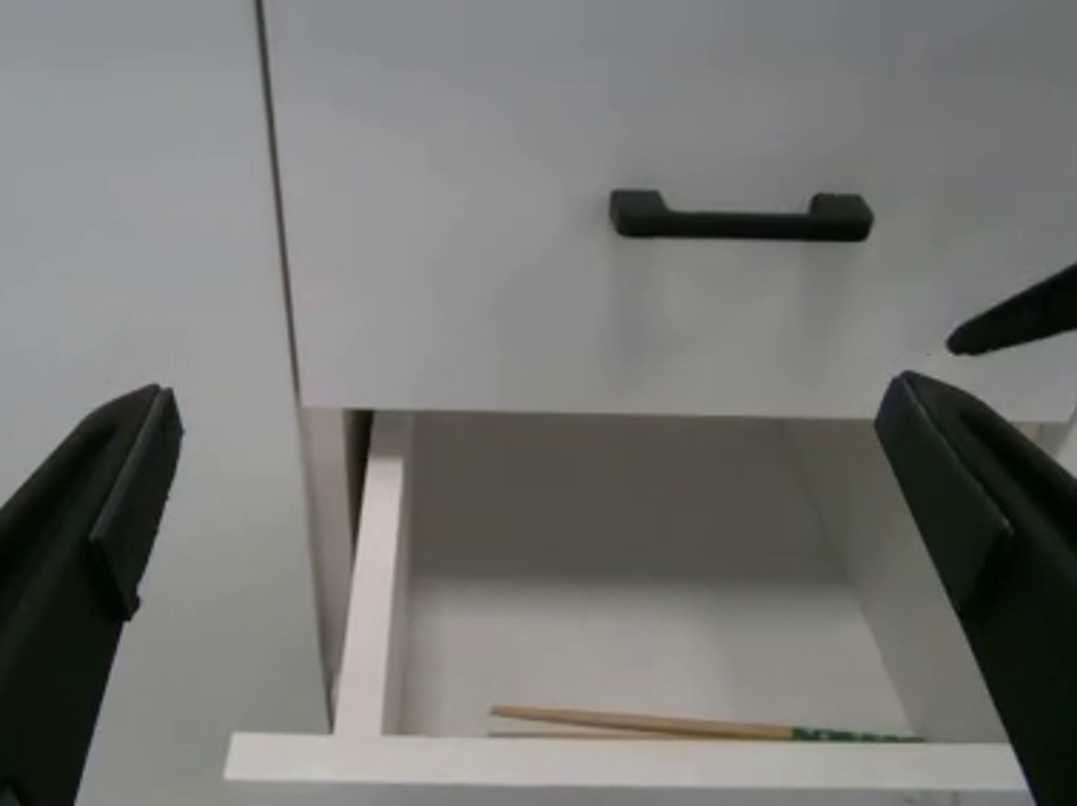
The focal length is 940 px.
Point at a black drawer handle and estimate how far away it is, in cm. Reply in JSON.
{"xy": [833, 220], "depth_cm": 36.3}
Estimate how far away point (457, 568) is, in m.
0.583
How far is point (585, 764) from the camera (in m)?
0.307
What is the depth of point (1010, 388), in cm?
43.5
